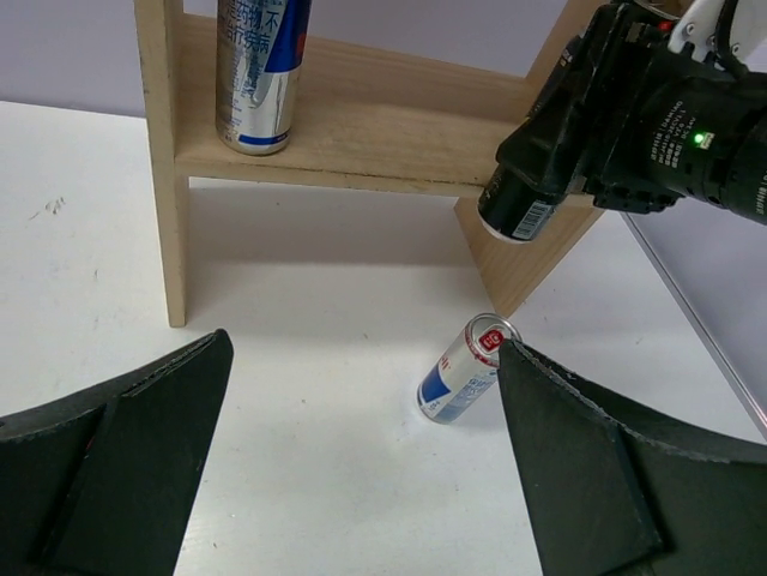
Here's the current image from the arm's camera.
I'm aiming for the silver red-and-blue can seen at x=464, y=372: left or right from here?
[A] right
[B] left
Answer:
[A]
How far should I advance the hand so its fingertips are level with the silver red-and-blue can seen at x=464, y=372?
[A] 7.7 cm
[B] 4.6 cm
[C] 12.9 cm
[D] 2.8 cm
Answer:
[C]
